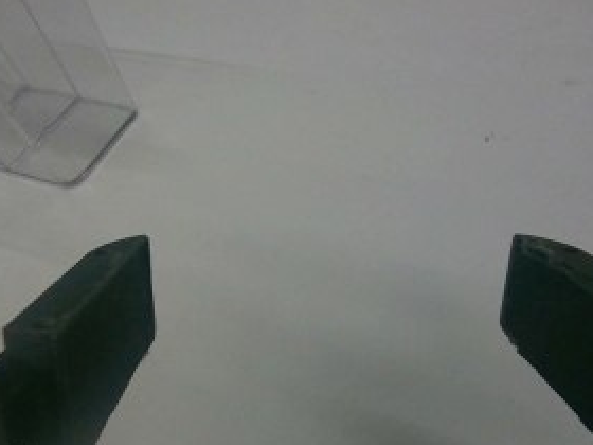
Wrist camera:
Query: Can you see whether point (214,111) or point (414,388) is farther from the camera?
Result: point (214,111)
Query: Which is closer to where the photo was taken from, point (333,312) or point (162,189)?
Result: point (333,312)
Query: What distance separates point (460,268) from the camera, in m?
Result: 0.164 m
